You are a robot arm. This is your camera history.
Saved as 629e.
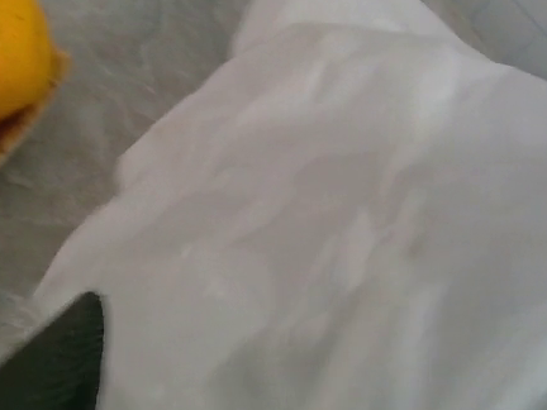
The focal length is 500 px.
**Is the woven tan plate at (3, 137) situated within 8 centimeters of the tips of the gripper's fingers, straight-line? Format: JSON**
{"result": false}

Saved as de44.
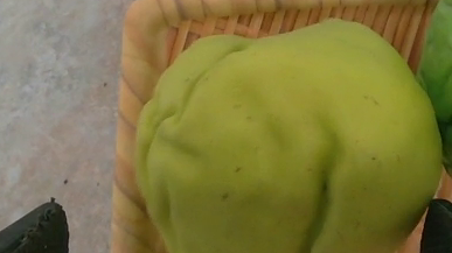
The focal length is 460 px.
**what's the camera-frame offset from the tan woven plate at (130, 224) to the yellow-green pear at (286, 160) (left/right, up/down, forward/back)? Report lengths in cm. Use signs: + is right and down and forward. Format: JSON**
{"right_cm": 3.7, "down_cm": -2.7, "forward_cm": -4.9}

